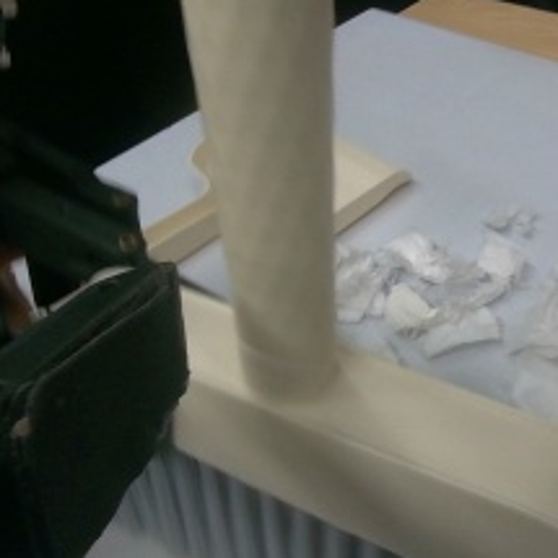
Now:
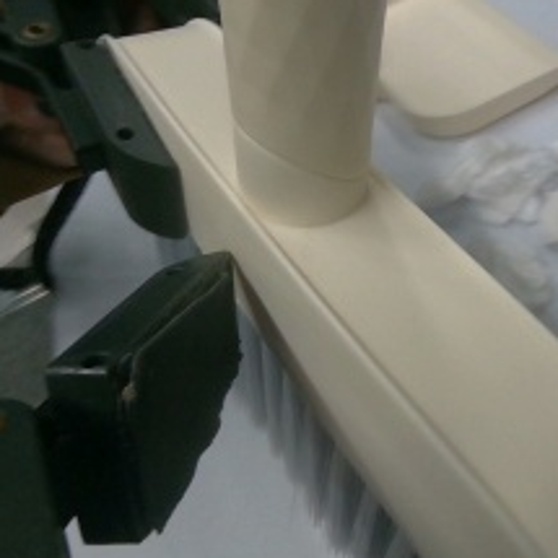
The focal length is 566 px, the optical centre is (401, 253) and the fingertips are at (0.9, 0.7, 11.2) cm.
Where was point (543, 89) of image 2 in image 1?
[378, 199]
